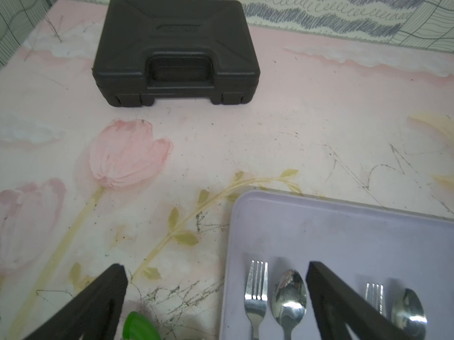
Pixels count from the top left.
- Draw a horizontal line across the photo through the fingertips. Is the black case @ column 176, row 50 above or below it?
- In the photo, the black case @ column 176, row 50 is above the fingertips.
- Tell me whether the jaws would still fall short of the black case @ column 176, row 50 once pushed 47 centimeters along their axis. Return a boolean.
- false
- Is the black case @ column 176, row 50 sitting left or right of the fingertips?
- Left, judging by the image.
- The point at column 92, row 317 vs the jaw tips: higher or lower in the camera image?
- In the camera image, the point at column 92, row 317 appears lower than the jaw tips.
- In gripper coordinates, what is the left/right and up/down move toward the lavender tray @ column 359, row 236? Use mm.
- It's 183 millimeters to the right and 97 millimeters down in the gripper's frame.
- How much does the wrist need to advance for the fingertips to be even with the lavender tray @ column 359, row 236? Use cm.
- Still 11.7 centimeters.
